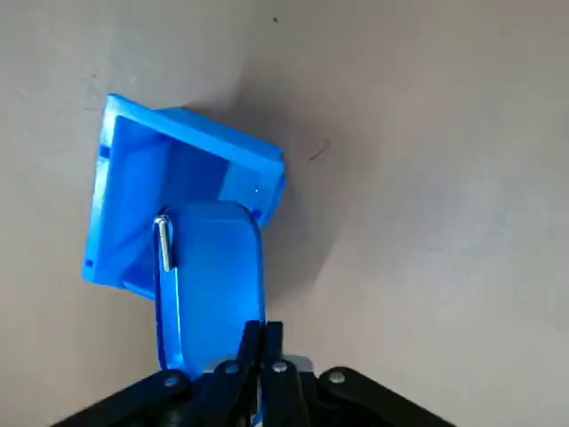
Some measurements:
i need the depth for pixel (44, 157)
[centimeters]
31.3 cm.

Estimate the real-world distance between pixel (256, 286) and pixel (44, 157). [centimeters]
26.7 cm.

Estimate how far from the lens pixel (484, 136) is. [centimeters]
24.4 cm.

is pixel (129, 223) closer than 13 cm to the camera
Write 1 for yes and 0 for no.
0

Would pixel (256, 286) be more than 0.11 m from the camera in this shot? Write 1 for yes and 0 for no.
1

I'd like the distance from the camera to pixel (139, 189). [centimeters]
25.9 cm.

